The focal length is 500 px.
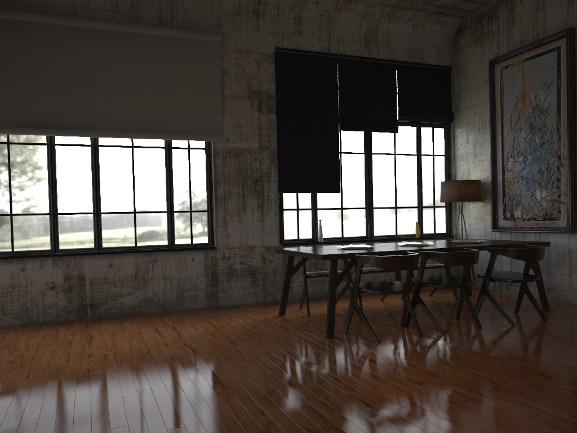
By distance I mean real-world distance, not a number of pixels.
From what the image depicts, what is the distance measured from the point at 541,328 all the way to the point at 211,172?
5382mm

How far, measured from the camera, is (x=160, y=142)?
8.05 m

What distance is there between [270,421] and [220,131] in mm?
5680

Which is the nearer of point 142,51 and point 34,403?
point 34,403

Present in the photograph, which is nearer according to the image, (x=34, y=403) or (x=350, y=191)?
(x=34, y=403)

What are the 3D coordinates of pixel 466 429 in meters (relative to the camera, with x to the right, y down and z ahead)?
(1.19, 1.31, 3.34)

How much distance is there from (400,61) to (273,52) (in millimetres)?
2616

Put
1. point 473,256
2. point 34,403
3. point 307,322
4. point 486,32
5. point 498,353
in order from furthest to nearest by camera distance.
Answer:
point 486,32, point 307,322, point 473,256, point 498,353, point 34,403

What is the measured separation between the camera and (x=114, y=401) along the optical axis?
4032 millimetres

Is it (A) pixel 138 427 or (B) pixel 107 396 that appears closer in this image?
(A) pixel 138 427

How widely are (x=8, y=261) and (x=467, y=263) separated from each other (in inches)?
248

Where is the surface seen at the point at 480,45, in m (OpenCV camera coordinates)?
(3.61, -3.50, 9.36)

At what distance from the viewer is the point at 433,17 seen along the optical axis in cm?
961

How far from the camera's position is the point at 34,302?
7312 mm

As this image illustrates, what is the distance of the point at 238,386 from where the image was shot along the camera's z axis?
431 cm

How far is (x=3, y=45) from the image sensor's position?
278 inches

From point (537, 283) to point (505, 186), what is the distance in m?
2.21

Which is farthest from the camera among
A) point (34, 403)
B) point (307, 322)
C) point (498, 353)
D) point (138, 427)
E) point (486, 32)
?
point (486, 32)

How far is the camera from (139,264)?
309 inches

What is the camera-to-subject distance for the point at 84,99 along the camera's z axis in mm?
7491

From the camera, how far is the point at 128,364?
5068 mm

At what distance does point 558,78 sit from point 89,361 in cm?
777

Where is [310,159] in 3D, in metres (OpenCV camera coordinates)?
(0.40, -1.30, 8.95)
